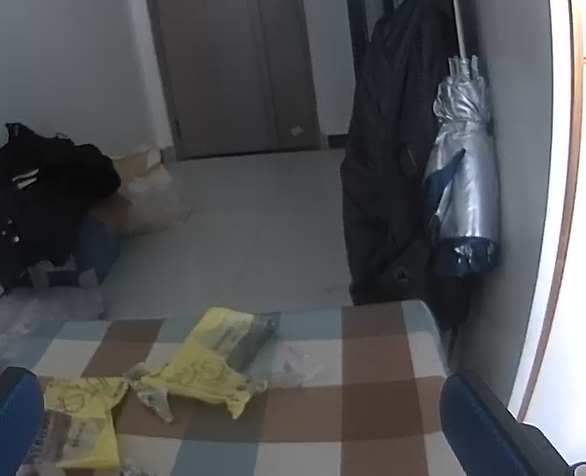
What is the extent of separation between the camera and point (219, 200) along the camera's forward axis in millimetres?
2072

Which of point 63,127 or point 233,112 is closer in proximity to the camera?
point 63,127

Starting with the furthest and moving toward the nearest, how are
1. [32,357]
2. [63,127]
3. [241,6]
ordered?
[241,6] → [63,127] → [32,357]

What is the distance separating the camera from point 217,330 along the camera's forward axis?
0.475 m

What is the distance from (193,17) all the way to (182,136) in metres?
0.712

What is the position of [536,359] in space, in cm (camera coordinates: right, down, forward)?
(23.6, 11.6, 40.5)

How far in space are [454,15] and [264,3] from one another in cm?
212.5

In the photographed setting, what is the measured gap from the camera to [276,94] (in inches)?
100.33

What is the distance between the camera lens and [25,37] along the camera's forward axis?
1455 mm

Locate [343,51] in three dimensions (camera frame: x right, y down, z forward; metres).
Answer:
(0.284, -0.987, 2.391)

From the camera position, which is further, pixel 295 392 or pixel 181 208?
pixel 181 208

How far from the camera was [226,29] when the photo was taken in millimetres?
2403

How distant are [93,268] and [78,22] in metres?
1.168

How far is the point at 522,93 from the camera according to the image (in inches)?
14.66

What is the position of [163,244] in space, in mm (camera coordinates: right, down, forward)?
(-478, 25, 1721)

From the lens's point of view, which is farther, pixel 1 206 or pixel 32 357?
pixel 1 206

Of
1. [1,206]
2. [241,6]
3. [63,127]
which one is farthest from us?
[241,6]

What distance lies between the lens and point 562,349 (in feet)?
1.308

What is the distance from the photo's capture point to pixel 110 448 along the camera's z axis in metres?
0.317

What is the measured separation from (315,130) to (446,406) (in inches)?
102.20

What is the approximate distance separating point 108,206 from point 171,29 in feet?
4.659

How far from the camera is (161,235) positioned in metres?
1.785

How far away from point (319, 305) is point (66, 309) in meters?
0.676
